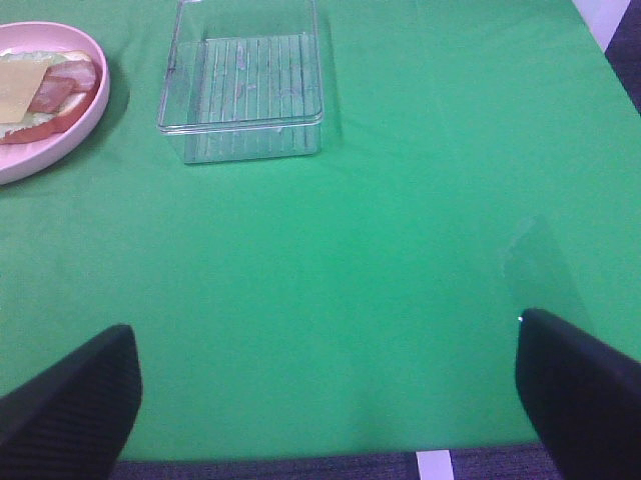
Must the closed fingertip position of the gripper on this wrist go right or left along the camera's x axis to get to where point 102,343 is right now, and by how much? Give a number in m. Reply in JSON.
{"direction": "left", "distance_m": 0.045}

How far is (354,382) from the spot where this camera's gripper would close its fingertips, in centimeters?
21.4

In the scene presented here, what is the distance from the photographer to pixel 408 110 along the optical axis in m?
0.456

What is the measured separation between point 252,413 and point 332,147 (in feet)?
0.746

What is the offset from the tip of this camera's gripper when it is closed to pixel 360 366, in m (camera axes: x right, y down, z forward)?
(0.025, 0.063, 0.206)

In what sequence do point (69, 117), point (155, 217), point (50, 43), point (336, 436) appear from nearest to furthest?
point (336, 436) < point (155, 217) < point (69, 117) < point (50, 43)

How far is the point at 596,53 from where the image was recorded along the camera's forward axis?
486mm

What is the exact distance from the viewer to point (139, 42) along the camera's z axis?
20.95 inches

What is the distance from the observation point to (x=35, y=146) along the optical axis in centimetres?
44.1

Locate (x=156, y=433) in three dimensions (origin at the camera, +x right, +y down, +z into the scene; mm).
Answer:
(-101, 130, 310)

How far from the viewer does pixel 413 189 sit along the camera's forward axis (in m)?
0.405

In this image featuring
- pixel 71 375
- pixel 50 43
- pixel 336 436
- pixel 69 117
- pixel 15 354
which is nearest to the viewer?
pixel 71 375

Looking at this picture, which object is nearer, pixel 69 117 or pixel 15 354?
pixel 15 354

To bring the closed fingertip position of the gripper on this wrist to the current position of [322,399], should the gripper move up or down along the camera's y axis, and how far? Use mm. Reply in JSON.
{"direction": "down", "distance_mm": 80}

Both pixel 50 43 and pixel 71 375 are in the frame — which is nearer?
pixel 71 375

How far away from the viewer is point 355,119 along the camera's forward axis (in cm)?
45.3

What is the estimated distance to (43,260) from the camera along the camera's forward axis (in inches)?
15.13

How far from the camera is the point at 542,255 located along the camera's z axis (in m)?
0.365

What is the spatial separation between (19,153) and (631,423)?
1.583ft

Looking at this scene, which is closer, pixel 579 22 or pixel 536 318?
pixel 536 318

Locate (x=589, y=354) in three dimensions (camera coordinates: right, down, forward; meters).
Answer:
(0.050, 0.025, 0.094)

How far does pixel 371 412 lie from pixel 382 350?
4.0 centimetres

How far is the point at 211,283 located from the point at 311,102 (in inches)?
7.89

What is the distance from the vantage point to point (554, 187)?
399 millimetres

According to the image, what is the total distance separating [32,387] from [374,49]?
0.478m

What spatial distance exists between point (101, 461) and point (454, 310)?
279 millimetres

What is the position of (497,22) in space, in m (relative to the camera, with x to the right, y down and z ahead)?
(0.182, -0.207, 0.522)
